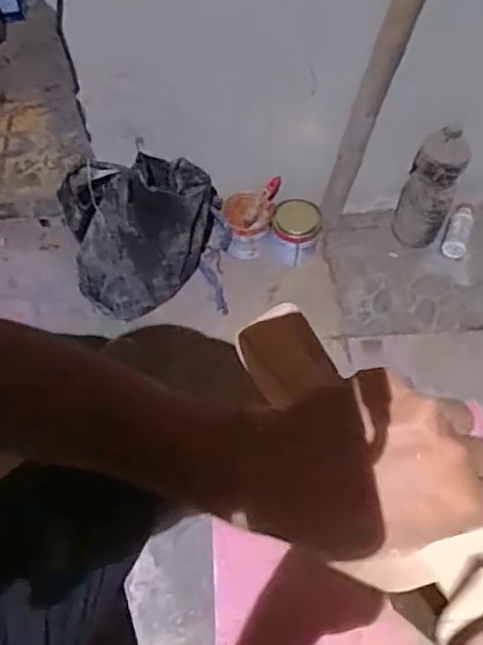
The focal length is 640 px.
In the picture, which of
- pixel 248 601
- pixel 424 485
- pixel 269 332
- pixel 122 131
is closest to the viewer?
pixel 424 485

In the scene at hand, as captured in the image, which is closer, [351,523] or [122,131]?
[351,523]

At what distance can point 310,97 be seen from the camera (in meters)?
1.20

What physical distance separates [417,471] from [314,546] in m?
0.06

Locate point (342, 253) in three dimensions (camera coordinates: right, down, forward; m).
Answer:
(0.227, -0.157, 1.442)

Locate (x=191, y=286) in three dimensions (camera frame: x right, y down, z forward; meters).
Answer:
(-0.109, -0.078, 1.374)

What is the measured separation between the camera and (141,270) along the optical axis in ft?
4.13

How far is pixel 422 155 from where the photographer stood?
1.26 m

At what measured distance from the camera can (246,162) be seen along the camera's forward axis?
4.342ft

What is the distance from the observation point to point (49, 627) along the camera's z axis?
0.56 metres

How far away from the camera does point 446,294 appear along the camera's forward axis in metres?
1.38

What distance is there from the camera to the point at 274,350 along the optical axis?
0.43m

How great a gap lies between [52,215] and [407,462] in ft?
4.20

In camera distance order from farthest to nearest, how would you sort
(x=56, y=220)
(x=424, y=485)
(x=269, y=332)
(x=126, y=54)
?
(x=56, y=220) → (x=126, y=54) → (x=269, y=332) → (x=424, y=485)

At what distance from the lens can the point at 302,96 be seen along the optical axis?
1.20 metres

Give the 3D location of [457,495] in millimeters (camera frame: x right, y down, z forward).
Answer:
(93, 74, 278)

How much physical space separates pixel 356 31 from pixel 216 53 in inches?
9.64

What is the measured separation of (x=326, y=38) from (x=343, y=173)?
0.29m

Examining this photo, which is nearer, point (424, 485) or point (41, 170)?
point (424, 485)

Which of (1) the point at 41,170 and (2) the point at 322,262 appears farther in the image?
(1) the point at 41,170

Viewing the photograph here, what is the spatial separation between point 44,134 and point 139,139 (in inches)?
19.08

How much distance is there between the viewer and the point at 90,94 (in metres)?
1.21

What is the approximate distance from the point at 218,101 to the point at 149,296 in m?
0.41
